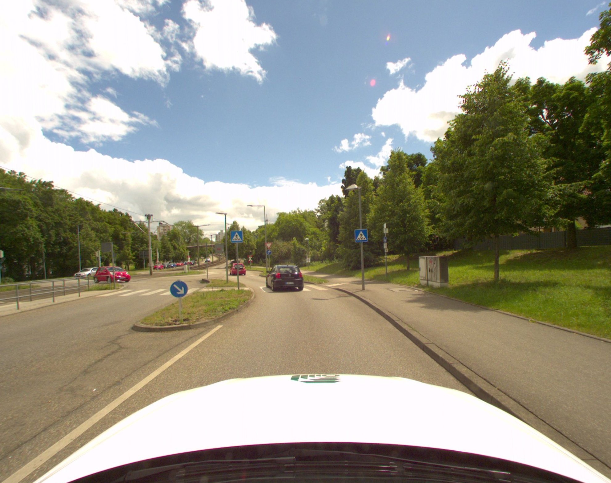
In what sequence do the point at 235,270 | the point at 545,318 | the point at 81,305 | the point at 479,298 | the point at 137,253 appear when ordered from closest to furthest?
the point at 545,318, the point at 479,298, the point at 81,305, the point at 235,270, the point at 137,253

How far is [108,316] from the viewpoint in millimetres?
9014

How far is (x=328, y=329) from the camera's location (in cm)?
673

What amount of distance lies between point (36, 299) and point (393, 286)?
1713 centimetres

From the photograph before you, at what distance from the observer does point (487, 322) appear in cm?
610

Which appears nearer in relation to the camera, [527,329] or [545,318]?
[527,329]

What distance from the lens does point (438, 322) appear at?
6.36 meters

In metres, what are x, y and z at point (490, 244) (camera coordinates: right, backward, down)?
(22.20, -35.18, 0.35)

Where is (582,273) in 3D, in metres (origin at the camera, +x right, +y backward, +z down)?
(10.63, -11.13, 1.23)

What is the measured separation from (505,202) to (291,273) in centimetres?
999

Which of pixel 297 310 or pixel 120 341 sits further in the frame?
pixel 297 310

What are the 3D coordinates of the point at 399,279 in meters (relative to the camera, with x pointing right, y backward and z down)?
(5.29, -16.53, 2.10)

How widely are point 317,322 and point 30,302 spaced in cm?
1333

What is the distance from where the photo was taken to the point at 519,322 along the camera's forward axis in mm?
5820

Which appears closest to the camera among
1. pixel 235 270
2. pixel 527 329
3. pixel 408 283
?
pixel 527 329

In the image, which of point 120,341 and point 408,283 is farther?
point 408,283

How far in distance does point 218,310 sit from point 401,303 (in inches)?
221

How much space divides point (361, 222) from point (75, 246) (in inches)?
1916

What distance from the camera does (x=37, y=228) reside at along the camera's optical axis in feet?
152

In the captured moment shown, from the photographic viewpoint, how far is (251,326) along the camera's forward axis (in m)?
7.05

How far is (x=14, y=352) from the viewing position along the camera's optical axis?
5317 mm

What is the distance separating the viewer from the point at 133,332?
21.9 feet

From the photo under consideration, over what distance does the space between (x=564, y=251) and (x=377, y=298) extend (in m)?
15.8
